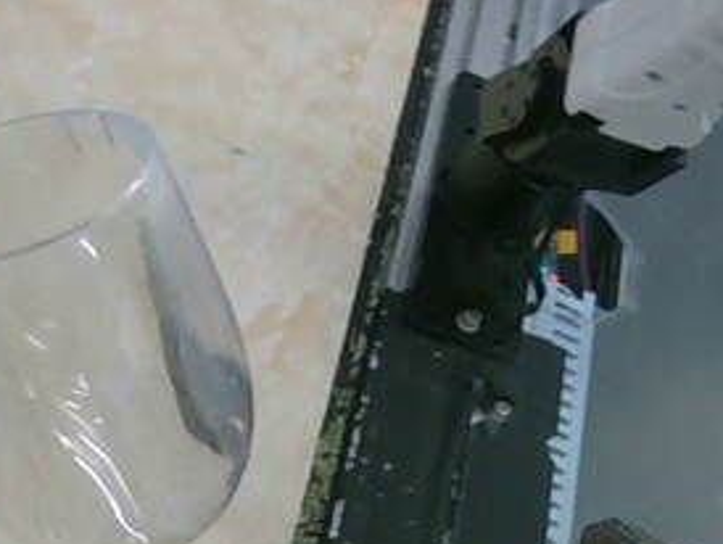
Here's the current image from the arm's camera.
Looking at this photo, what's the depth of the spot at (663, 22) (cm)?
44.2cm
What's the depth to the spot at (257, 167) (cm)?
58.4cm
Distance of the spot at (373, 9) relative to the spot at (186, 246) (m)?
0.514m
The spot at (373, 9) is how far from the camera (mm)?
689mm
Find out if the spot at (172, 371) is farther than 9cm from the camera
Yes
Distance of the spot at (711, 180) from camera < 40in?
Yes
